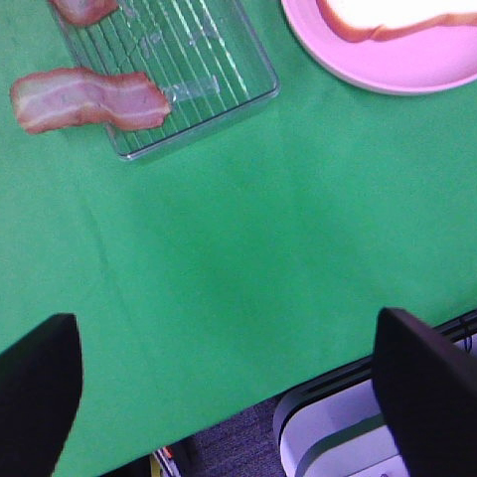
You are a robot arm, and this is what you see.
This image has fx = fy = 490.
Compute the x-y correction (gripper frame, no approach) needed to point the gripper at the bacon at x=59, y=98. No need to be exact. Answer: 11 cm to the left; 3 cm up
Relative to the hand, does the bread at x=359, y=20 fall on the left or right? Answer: Right
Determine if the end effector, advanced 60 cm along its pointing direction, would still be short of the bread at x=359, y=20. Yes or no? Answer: No
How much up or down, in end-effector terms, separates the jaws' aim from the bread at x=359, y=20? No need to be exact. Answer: 8 cm up
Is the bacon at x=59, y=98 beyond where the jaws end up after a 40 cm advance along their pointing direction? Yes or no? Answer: No
